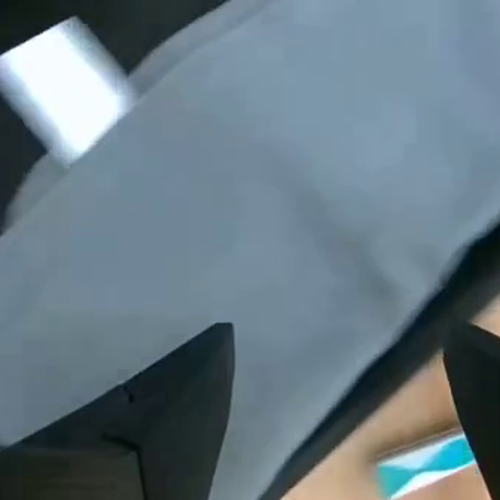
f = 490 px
Q1. How should the gripper move laterally to line up with the teal handle at x=442, y=462: to the right or to the left?
A1. right

Q2. To reach the napkin at x=323, y=194, which way would the teal handle at x=442, y=462 need to slide across the image, right or left?
A2. left

Q3. can you tell me if the napkin at x=323, y=194 is down or up from the teal handle at x=442, y=462 in the picture?
A3. up

